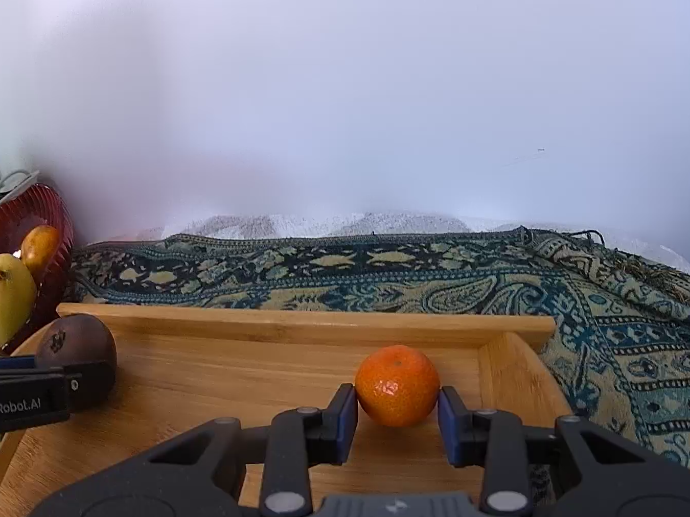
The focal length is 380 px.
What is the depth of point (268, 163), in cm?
37.3
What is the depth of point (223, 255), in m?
0.335
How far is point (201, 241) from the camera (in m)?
0.355
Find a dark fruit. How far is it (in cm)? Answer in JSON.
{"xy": [75, 341], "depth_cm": 16.4}
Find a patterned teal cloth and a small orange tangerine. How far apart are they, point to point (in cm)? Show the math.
Patterned teal cloth: at (658, 344), depth ≈ 21.5 cm
Small orange tangerine: at (397, 384), depth ≈ 13.7 cm
Difference across the image ≈ 17.7 cm
Depth difference = 21.5 − 13.7 = 7.8 cm
Total distance = √(difference across the image² + depth difference²) = √(17.7² + 7.8²) = 19.3 cm
